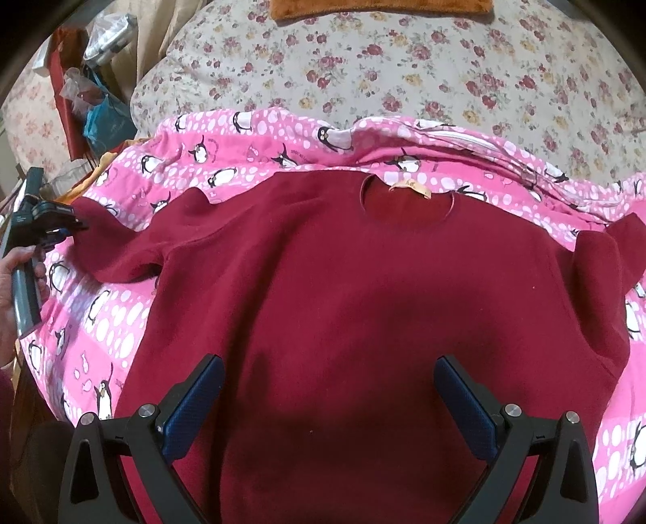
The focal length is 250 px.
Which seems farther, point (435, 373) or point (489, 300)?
point (489, 300)

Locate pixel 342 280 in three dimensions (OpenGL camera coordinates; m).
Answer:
(0.011, 0.003, -0.168)

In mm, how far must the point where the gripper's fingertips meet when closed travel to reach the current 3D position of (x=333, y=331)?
17

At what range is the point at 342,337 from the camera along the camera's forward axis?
0.138m

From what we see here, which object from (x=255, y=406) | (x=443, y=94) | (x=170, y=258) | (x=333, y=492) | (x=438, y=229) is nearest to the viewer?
(x=333, y=492)

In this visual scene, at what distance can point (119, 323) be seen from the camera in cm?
17.7

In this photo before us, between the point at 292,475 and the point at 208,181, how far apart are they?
1.398 ft

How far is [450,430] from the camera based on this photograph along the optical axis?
9.6 centimetres

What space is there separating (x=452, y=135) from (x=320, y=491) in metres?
0.351

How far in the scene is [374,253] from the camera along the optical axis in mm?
184

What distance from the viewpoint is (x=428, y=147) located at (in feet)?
0.864

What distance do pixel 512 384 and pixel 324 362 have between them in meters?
0.110

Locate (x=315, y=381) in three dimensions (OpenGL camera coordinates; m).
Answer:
(-0.005, -0.050, -0.124)

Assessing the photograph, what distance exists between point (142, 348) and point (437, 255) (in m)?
0.234

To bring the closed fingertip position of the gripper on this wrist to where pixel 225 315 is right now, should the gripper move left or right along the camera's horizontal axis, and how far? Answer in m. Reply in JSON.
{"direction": "left", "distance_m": 0.064}

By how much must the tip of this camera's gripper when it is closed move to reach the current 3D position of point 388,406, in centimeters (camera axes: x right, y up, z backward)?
(3.0, -2.3, 1.9)

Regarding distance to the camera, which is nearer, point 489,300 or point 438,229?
point 489,300

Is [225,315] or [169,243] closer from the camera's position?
[225,315]

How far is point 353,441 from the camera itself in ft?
0.335

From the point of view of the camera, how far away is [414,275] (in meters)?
0.164

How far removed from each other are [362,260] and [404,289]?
0.132 ft

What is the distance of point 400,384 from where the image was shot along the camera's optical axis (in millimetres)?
116

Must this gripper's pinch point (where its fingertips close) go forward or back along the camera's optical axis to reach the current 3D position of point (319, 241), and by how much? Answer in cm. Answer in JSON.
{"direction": "forward", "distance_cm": 7.1}

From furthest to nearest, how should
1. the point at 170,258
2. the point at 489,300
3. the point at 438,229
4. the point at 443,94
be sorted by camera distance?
the point at 443,94 → the point at 438,229 → the point at 170,258 → the point at 489,300

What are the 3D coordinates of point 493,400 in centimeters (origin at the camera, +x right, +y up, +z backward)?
(6.3, -4.3, -7.0)

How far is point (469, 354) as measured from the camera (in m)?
0.119

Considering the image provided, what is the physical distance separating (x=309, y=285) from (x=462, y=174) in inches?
9.91
